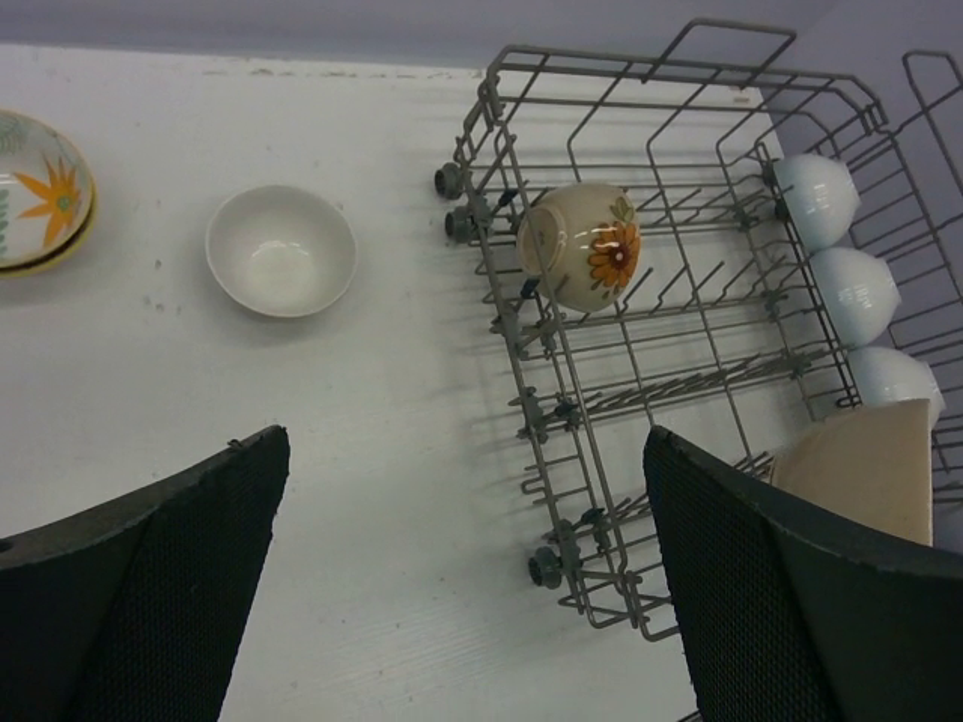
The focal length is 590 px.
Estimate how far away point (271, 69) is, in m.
0.558
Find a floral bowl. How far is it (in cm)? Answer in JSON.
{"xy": [580, 241], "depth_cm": 47.5}
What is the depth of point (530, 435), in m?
0.476
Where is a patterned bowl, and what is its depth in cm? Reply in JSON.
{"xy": [45, 173], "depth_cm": 43.5}
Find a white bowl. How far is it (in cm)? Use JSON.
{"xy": [282, 251], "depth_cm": 51.6}
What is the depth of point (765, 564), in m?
0.081
